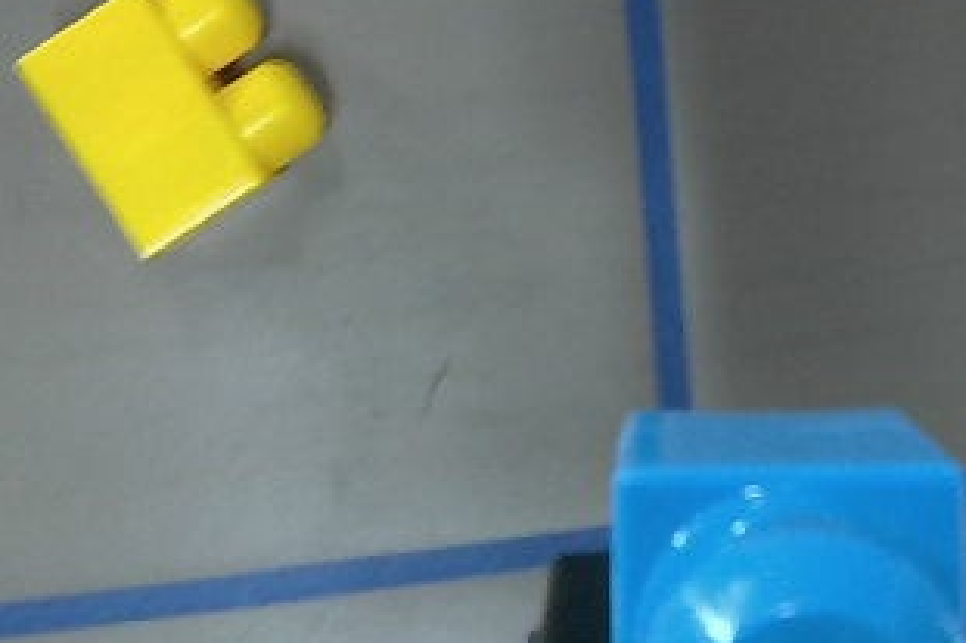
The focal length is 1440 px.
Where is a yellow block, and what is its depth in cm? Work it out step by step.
Pixel: (178, 141)
Opposite edges: (113, 0), (242, 198)
Size in pixels = sqrt((242 - 113)^2 + (198 - 0)^2) = 236 px
Actual size ≈ 6.4 cm
Depth = focal length * actual size / size in pixels = 1440 * 6.4 / 236 = 39.1 cm
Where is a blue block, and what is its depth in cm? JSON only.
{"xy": [790, 591], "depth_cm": 12.0}
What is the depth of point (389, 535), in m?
0.418
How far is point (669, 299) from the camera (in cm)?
42.5
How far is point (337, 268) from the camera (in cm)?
41.5
